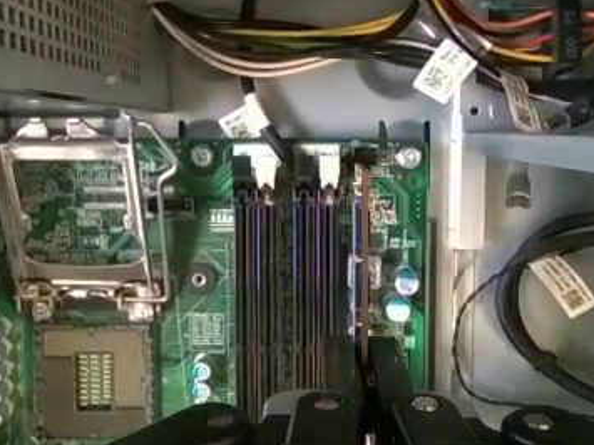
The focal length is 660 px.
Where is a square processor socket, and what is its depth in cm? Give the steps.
Location: (92, 390)
Edges: (39, 382), (149, 382)
Apparent size = 149 - 39 = 110 px
Physical size ~ 3.9 cm
Distance from the camera = focal length * physical size / apparent size = 660 * 3.9 / 110 = 23.4 cm
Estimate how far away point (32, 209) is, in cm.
23.1
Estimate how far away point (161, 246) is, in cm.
22.6
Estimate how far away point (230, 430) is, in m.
0.107
